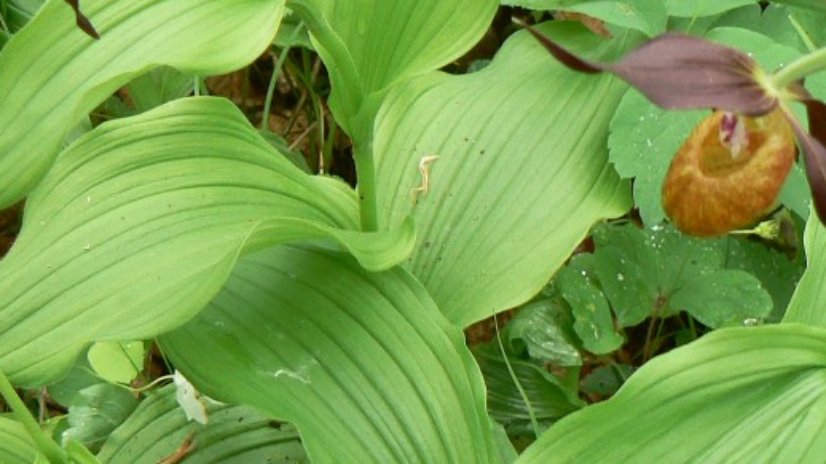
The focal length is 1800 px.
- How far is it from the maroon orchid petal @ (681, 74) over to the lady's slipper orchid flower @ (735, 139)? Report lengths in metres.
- 0.020 m.
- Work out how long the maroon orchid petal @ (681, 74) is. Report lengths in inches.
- 1.7 in.
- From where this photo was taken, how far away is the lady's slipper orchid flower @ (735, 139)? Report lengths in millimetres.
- 329 mm.
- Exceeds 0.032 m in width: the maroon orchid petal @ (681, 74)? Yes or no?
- No.
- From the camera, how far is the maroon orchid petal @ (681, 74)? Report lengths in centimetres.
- 31.7 cm.
